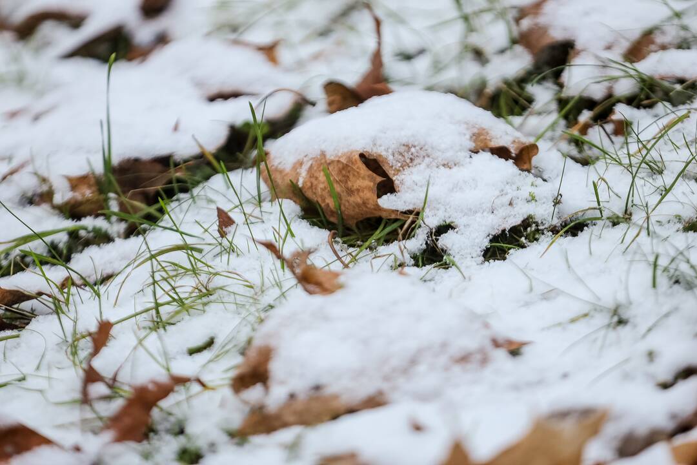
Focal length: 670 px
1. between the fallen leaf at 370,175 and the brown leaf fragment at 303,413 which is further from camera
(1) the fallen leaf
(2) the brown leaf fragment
1
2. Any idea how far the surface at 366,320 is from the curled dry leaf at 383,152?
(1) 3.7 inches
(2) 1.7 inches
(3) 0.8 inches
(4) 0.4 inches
1
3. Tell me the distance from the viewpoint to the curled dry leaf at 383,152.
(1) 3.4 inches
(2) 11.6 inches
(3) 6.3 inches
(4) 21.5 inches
2
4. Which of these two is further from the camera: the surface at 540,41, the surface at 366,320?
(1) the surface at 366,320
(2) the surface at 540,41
2
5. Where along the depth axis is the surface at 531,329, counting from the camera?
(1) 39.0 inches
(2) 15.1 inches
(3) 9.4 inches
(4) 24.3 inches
3
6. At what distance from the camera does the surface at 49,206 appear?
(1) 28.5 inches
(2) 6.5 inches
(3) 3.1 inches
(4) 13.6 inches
4
